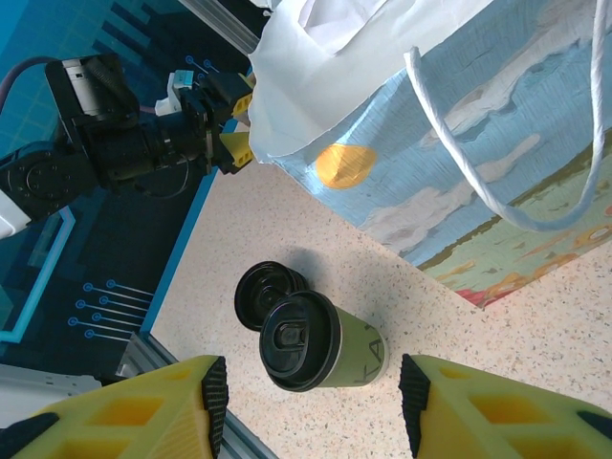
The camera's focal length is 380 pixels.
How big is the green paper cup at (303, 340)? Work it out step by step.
True span ≈ 11.8 cm
Edge pixels: (260, 345), (378, 334)
Apparent span = √((378 − 260)² + (345 − 334)²) = 119 px
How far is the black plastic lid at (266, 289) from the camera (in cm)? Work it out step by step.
True span ≈ 9.1 cm
Edge pixels: (237, 315), (289, 269)
Apparent span = √((289 − 237)² + (315 − 269)²) = 69 px
Distance = focal length × true span / apparent span = 380 × 9.1 / 69 = 50.1 cm
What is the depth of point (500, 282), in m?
0.31
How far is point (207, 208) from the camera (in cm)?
79.8
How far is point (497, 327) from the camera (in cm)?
32.7
